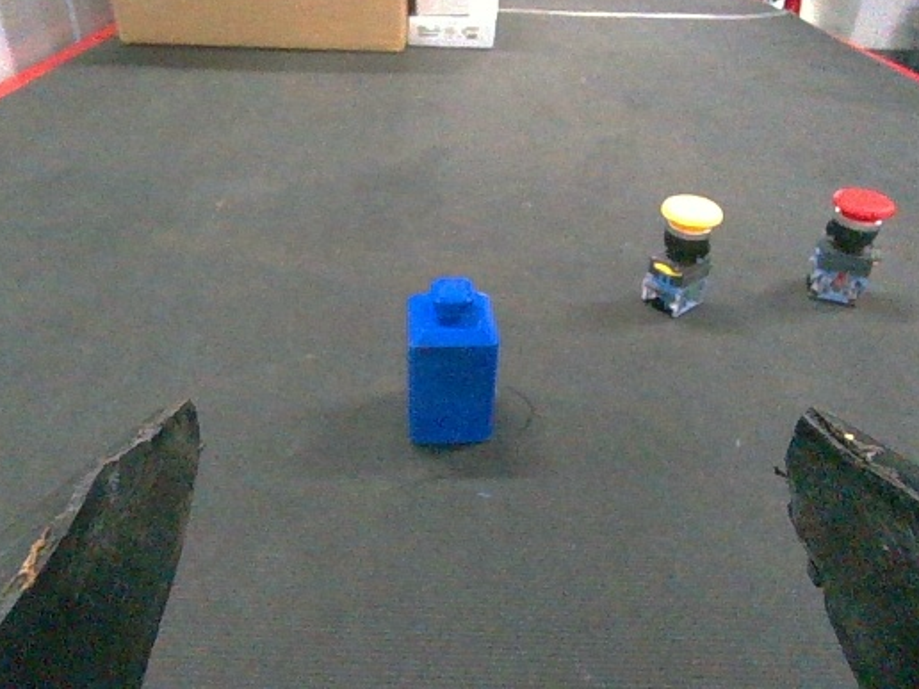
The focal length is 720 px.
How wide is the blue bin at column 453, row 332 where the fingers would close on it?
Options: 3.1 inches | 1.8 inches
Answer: 1.8 inches
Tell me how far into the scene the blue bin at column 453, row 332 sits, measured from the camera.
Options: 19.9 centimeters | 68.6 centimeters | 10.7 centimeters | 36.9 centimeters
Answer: 36.9 centimeters
